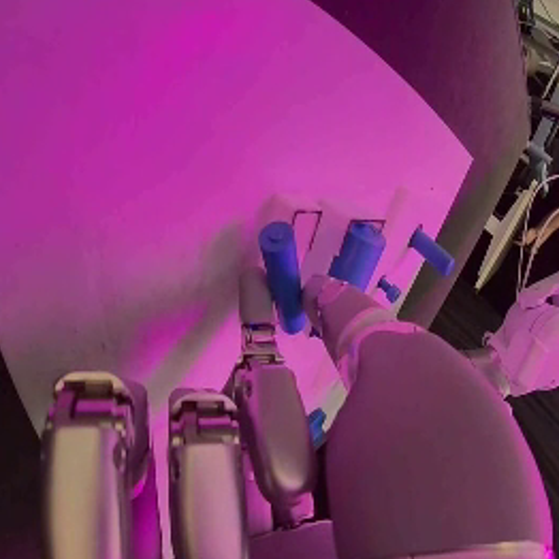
pixel [551, 472] z-depth ... 99.1 cm
pixel [400, 52] z-depth ... 13.6 cm
pixel [246, 156] z-depth ... 11.1 cm
pixel [557, 436] z-depth ... 124.7 cm
pixel [318, 154] z-depth ... 13.5 cm
